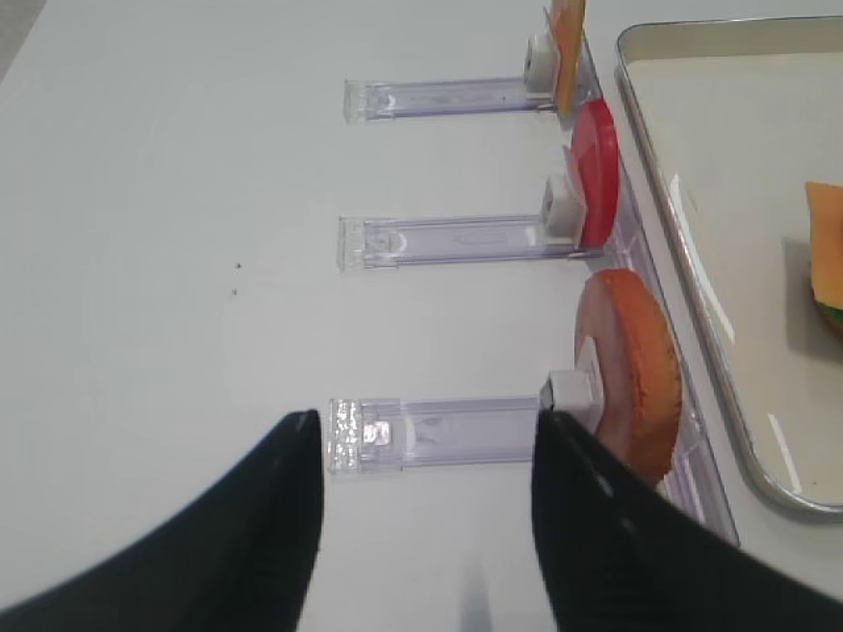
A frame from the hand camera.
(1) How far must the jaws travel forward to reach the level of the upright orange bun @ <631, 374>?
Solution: Approximately 10.8 centimetres.
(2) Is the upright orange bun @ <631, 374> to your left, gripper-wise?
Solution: No.
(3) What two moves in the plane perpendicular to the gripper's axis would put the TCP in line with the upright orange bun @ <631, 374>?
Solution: 7.7 centimetres to the right, then 4.8 centimetres down.
